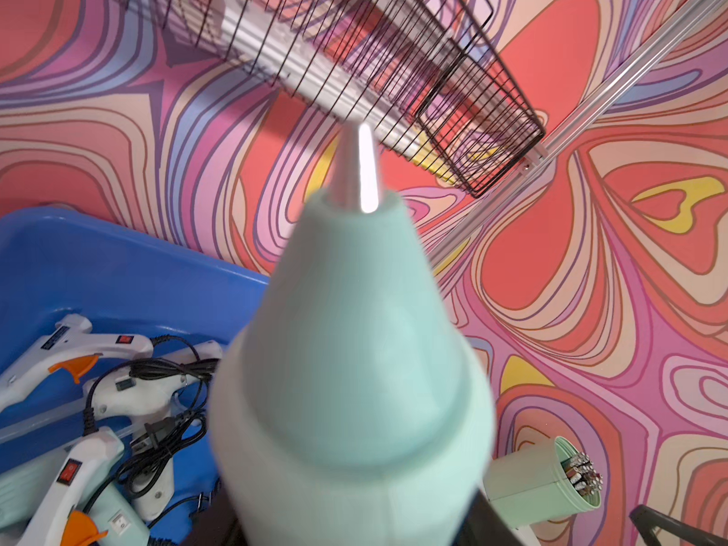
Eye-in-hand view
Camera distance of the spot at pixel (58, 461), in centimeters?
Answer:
It's roughly 24.8 cm from the lens.
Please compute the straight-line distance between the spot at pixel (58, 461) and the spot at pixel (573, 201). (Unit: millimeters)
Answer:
My estimate is 860 mm.
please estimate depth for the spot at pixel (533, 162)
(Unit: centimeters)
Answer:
The depth is 67.0 cm.
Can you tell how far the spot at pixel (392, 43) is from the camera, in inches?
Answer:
Depth: 13.7 in.
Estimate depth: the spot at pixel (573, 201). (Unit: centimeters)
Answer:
Depth: 65.9 cm.
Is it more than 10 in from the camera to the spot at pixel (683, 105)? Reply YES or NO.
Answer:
YES.
